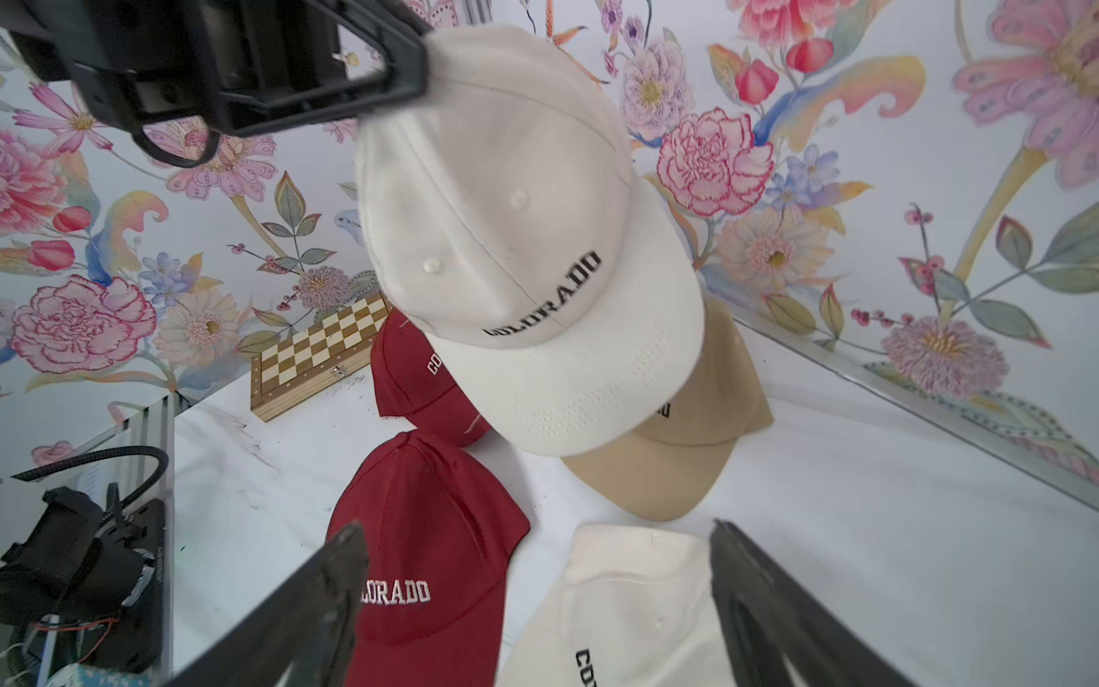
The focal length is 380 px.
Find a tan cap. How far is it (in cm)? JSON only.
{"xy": [654, 470], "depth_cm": 38.7}
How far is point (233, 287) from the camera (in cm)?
64.2
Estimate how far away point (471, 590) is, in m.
0.342
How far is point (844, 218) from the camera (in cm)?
40.0
